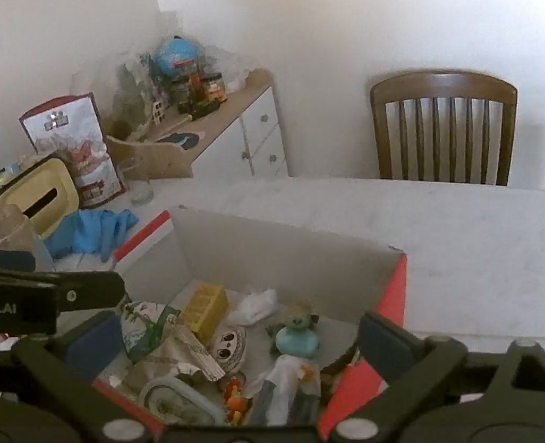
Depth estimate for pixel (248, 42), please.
~106.8 cm
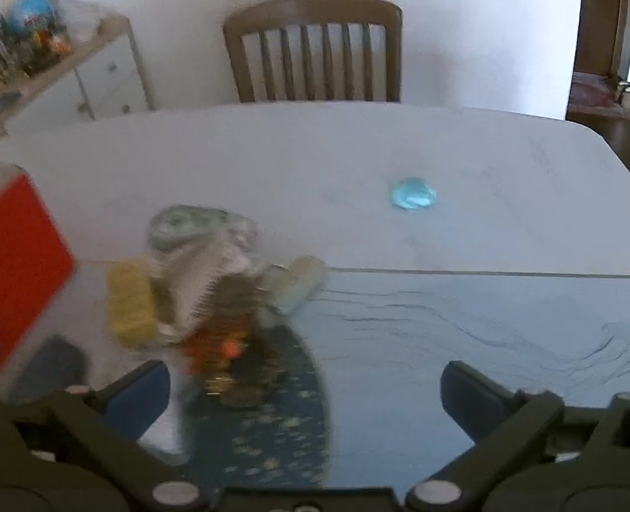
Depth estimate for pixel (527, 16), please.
~87.2 cm
